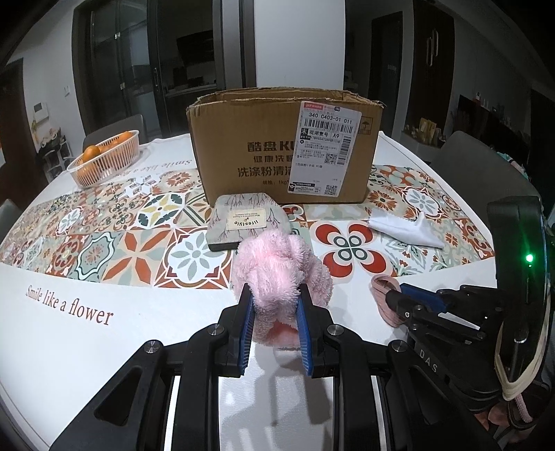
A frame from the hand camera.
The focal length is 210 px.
> From pixel x=257, y=103, how far is the fluffy pink towel at pixel x=279, y=274? Roughly is fine.
about 0.19 m
> Quick one: depth of the cardboard box at pixel x=283, y=149? Roughly is fine.
about 0.24 m
> Which of the fluffy pink towel at pixel x=279, y=274 and the grey fabric pouch at pixel x=243, y=222 is at the greater distance from the camera?
the grey fabric pouch
> I need to know which is nearer the camera, pixel x=298, y=62 or pixel x=414, y=232.
pixel x=414, y=232
> From this vantage point, how far off is pixel x=159, y=150? Roughly is fine.
about 0.53 m
> What's the spatial distance between the cardboard box at pixel x=283, y=149 and the grey fabric pouch at pixel x=243, y=222? Roughly is fine.
about 0.10 m
> Checking: how far is pixel x=206, y=267 from my camera right now? Roughly is fine.
about 0.23 m
